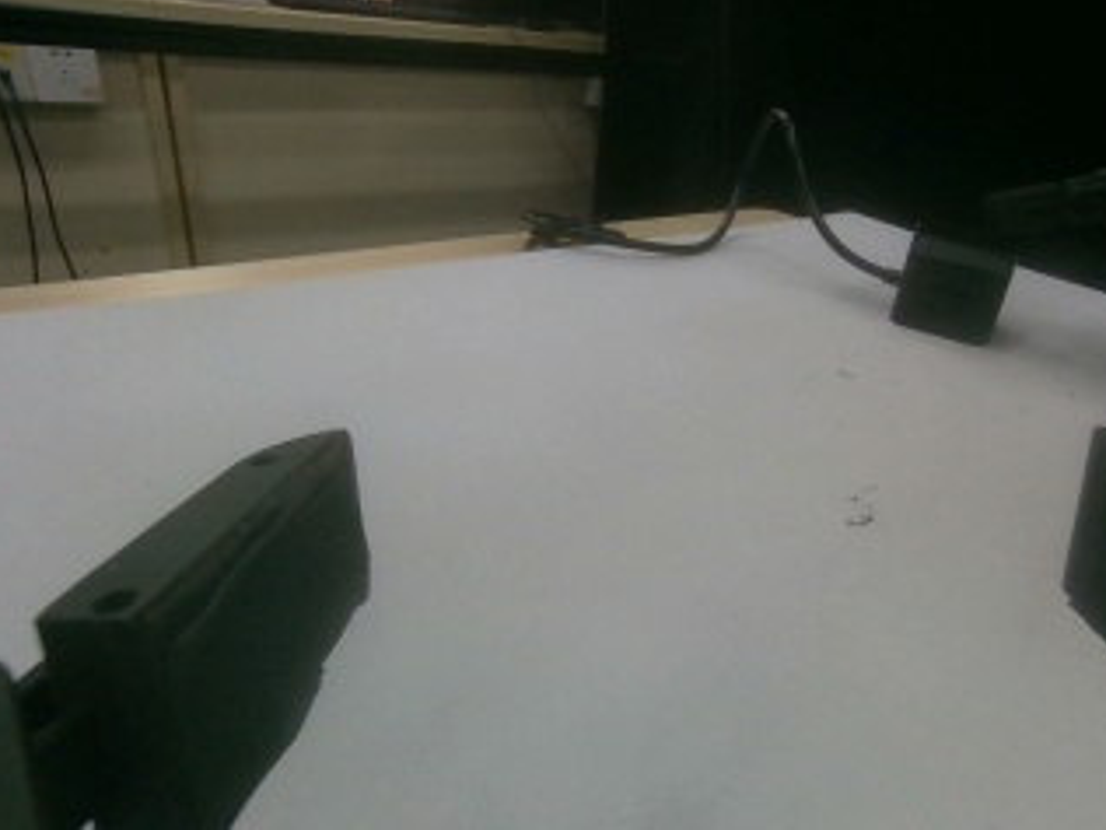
Question: What distance is there between the wall socket at (19,75) and the adapter at (953,288) (inches)? No need to be exact.
Answer: around 52 inches

Question: Planning a pinch grasp on the adapter: how wide is it (inches)? No need to be exact.
Answer: around 2 inches

Question: Could you figure out which of the wall socket and the adapter is farther away?
Answer: the wall socket

